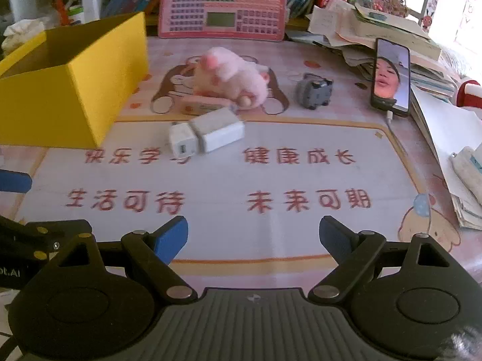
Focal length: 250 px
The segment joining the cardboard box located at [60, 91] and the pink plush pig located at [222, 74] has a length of 20 centimeters.
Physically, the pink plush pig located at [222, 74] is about 10 centimeters in length.
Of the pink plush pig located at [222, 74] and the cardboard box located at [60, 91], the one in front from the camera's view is the cardboard box.
